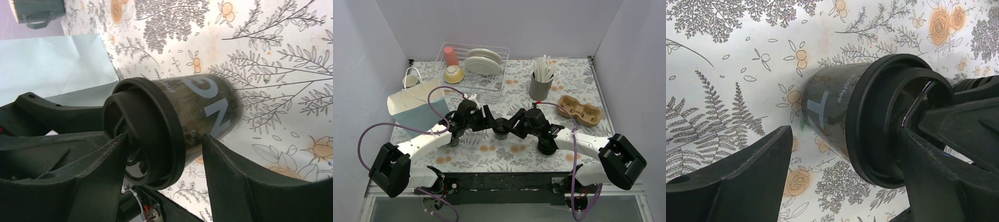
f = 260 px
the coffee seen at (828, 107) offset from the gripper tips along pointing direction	3.1 centimeters
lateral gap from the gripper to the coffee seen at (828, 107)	1.1 centimeters left
